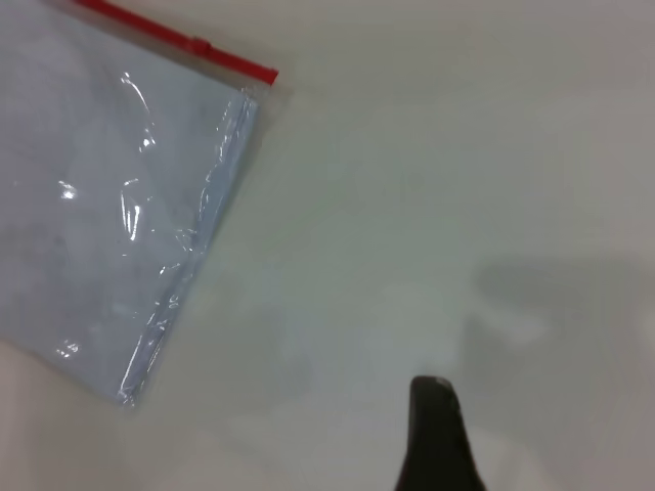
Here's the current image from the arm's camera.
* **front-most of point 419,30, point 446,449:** point 446,449
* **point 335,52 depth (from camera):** 40 cm
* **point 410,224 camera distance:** 38 cm
